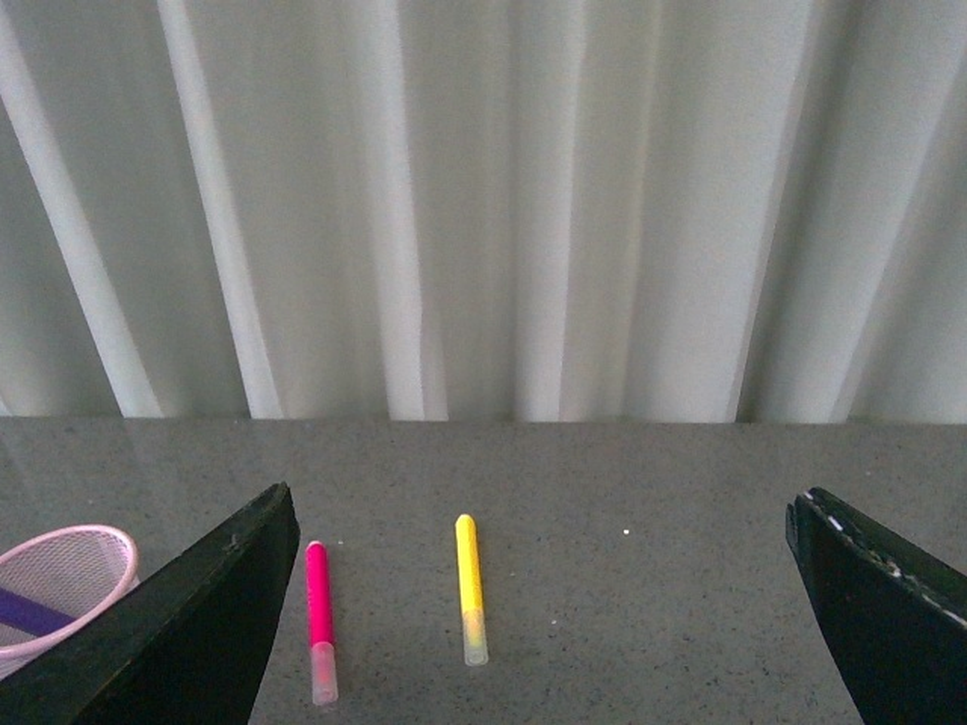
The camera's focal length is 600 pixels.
- Robot, is the pink pen under 39 inches from your finger tips?
- yes
